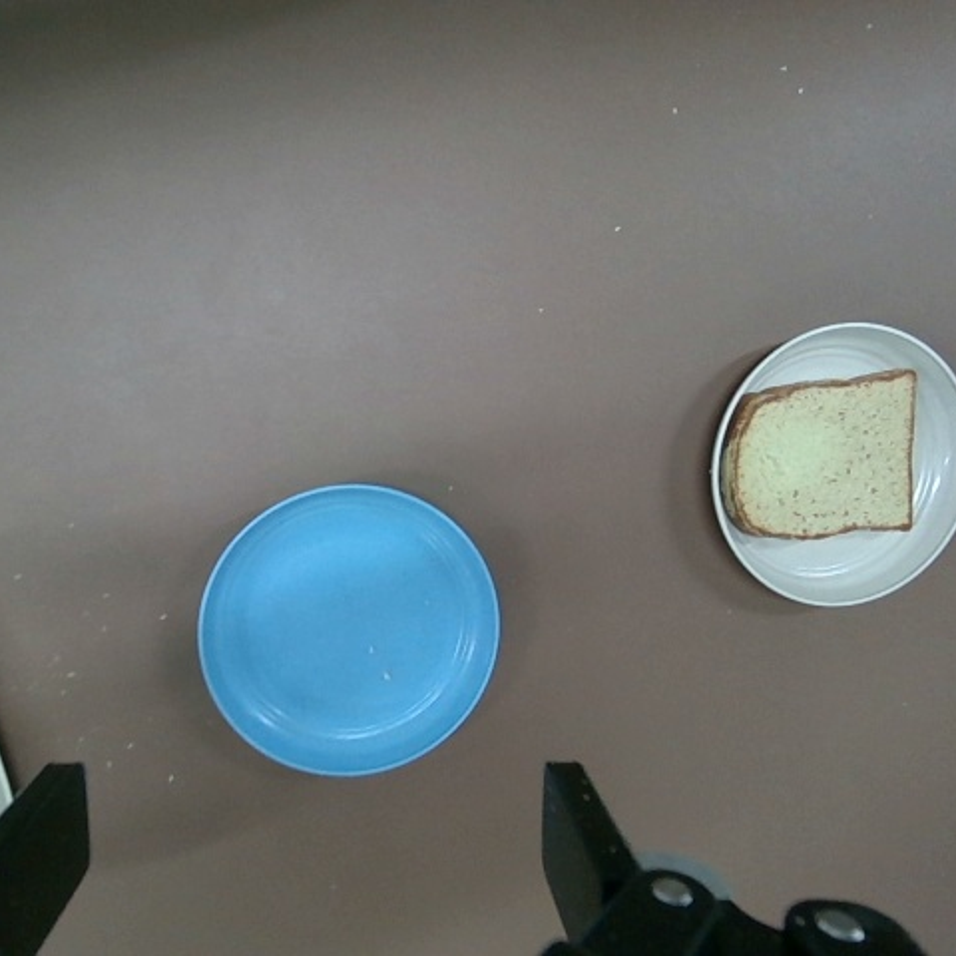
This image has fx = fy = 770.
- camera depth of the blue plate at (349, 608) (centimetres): 52
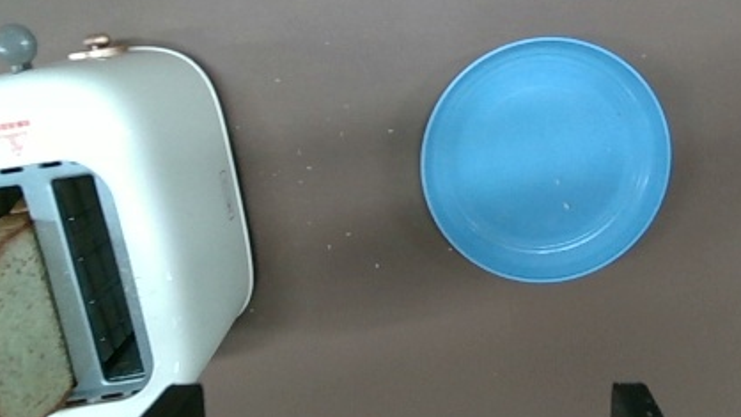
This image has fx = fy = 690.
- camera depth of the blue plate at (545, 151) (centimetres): 56
